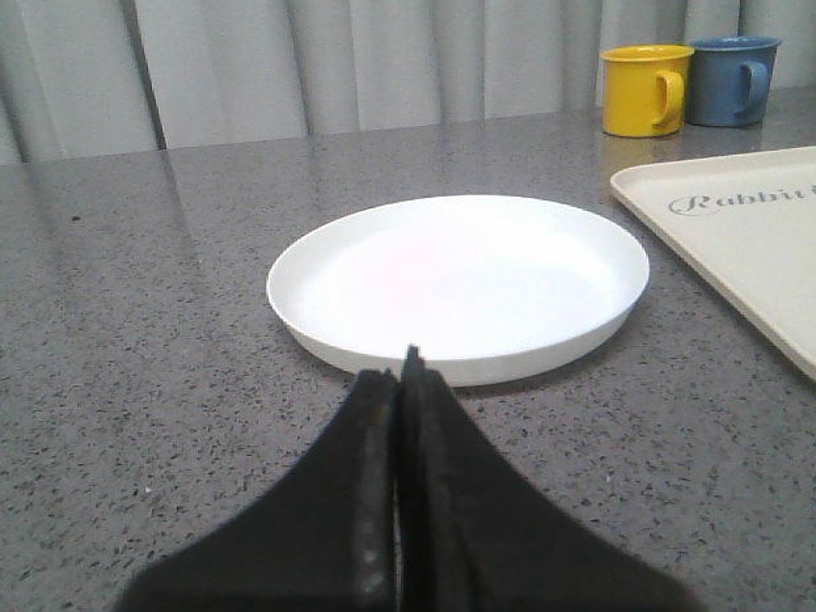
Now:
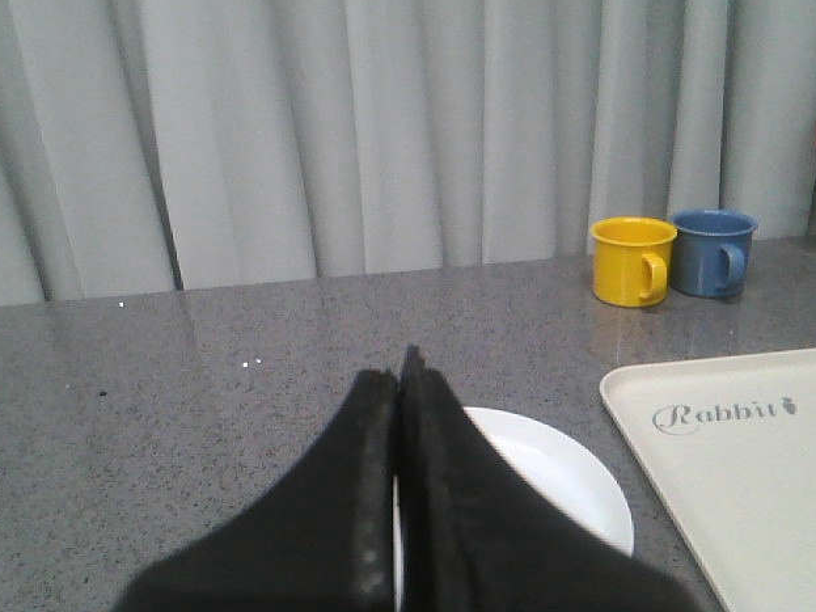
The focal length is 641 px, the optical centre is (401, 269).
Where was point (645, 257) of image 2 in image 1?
[659, 74]
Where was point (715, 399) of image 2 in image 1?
[737, 189]
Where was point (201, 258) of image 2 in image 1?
[184, 114]
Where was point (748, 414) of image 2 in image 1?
[774, 198]
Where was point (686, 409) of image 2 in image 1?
[706, 198]
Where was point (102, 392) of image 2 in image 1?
[77, 221]
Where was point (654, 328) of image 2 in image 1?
[668, 150]
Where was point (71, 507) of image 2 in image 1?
[36, 298]
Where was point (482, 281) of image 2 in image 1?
[484, 130]
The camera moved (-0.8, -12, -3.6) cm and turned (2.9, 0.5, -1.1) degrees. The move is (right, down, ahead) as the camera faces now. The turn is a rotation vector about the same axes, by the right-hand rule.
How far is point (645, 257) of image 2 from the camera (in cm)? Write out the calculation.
In image 1: (659, 74)
Lens distortion: small
Without the rotation = (659, 74) rotated by (-2.9, -0.5, 1.1) degrees = (652, 114)
Shift in y = 114 - 257 = -143 px
Pixels from centre = 114 - 269 = -155 px
Depth = (focal length * move down - pixels from centre * move ahead) / shift = (641 * (-12) - (-155) * (-3.6)) / (-143) = (-7692 - 558) / (-143) = -8250 / (-143) = 57.7 cm
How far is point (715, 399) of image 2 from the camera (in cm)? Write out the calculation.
In image 1: (737, 189)
Lens distortion: small
Without the rotation = (737, 189) rotated by (-2.9, -0.5, 1.1) degrees = (729, 228)
Shift in y = 228 - 399 = -171 px
Pixels from centre = 228 - 269 = -41 px
Depth = (focal length * move down - pixels from centre * move ahead) / shift = (641 * (-12) - (-41) * (-3.6)) / (-171) = (-7692 - 147.6) / (-171) = -7839.6 / (-171) = 45.8 cm
